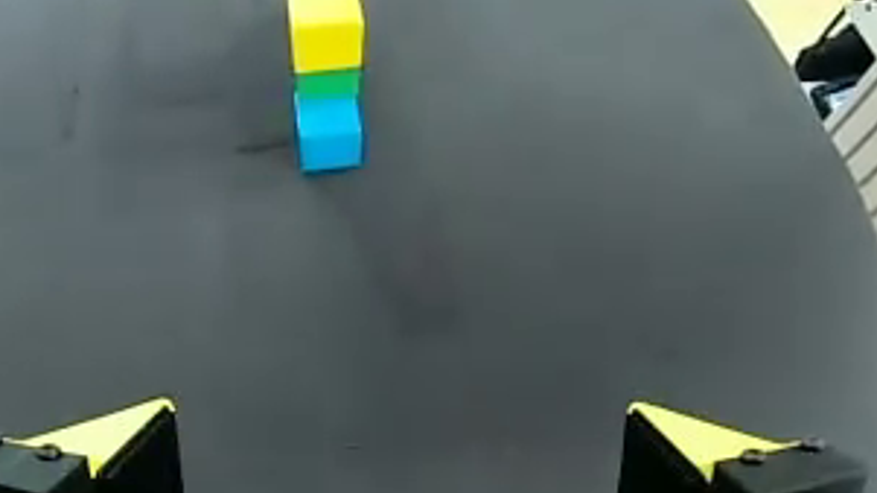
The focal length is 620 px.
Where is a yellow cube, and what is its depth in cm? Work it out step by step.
Location: (321, 7)
Endpoints: (289, 28), (362, 22)
Size in pixels = √((362 - 289)² + (28 - 22)²) = 73 px
Actual size ≈ 3.1 cm
Depth = focal length · actual size / size in pixels = 620 · 3.1 / 73 = 26.3 cm
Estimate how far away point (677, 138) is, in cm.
34.8
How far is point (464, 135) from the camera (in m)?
0.34
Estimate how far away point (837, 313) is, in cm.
29.2
